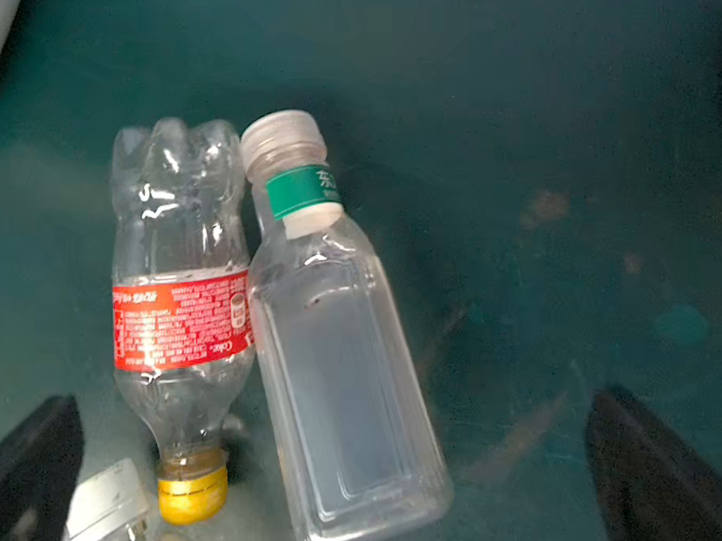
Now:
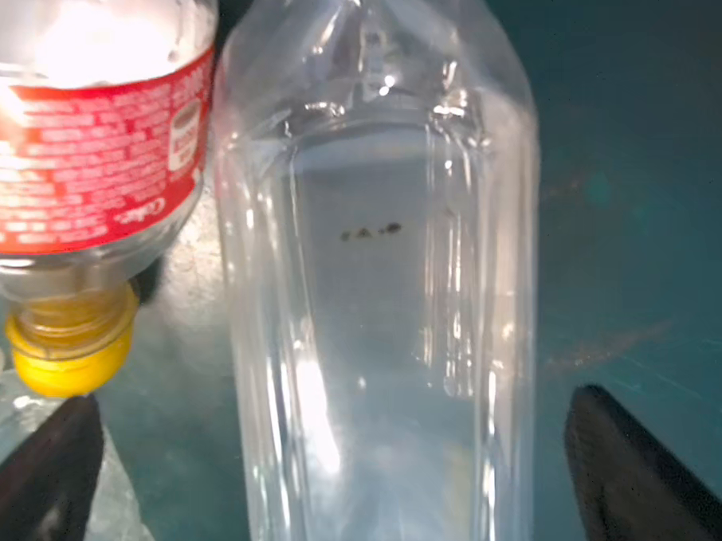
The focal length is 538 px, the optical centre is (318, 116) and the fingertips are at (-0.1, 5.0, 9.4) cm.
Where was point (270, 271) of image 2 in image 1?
[277, 348]
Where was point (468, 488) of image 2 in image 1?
[393, 434]
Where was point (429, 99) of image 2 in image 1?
[328, 252]
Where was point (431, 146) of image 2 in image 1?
[332, 267]
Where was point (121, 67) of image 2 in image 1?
[209, 274]
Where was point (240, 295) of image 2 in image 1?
[268, 372]
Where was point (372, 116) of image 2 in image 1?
[305, 263]
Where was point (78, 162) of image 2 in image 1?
[194, 315]
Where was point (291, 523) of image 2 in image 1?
[308, 486]
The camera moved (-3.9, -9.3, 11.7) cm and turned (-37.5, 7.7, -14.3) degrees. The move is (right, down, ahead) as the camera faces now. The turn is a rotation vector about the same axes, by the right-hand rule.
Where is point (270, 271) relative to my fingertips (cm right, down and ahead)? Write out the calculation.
Match in image 1: (277, 348)
Lens distortion: small
Without the rotation = (277, 348) rotated by (37.5, -7.7, 14.3) degrees = (194, -42)
Disparity in y = -42 - 271 = -313 px
Pixels from centre = -42 - 116 = -158 px
Depth = (focal length * move down - pixels from centre * move ahead) / disparity = (538 * (-9.3) - (-158) * 11.7) / (-313) = (-5003.4 - (-1848.6)) / (-313) = -3154.8 / (-313) = 10.1 cm
Right of the camera ~ -0.9 cm
Down from the camera ~ 2.7 cm
Offset = (right, down, depth) - fingertips = (-0.9, 2.7, 10.1) - (-0.1, 5.0, 9.4) = (-0.8, -2.3, 0.7) cm
Between the fingers? no
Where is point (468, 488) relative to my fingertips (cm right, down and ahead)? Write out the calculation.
Match in image 1: (393, 434)
Lens distortion: small
Without the rotation = (393, 434) rotated by (37.5, -7.7, 14.3) degrees = (285, 52)
Disparity in y = 52 - 488 = -436 px
Pixels from centre = 52 - 116 = -64 px
Depth = (focal length * move down - pixels from centre * move ahead) / disparity = (538 * (-9.3) - (-64) * 11.7) / (-436) = (-5003.4 - (-748.8)) / (-436) = -4254.6 / (-436) = 9.8 cm
Right of the camera ~ 2.7 cm
Down from the camera ~ 6.3 cm
Offset = (right, down, depth) - fingertips = (2.7, 6.3, 9.8) - (-0.1, 5.0, 9.4) = (2.8, 1.3, 0.4) cm
Between the fingers? maybe
